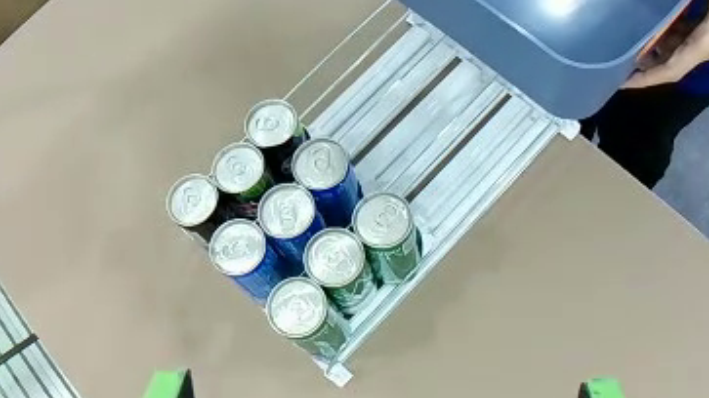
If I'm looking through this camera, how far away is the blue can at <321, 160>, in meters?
Maybe 0.631m.
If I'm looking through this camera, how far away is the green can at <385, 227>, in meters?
Maybe 0.601m.
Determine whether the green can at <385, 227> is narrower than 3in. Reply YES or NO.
YES
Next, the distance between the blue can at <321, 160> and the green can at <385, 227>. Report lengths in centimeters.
Roughly 8.6cm in a straight line.
